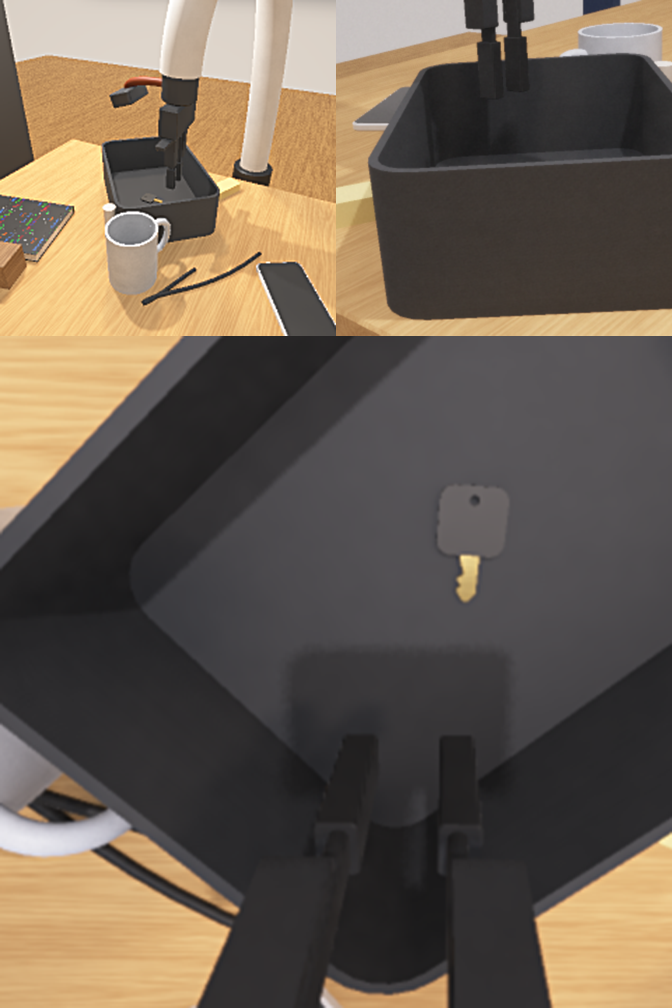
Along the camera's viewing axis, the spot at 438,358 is 0.173 metres out.
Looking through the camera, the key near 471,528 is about 0.190 metres away.
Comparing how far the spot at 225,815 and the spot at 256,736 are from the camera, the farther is the spot at 256,736.
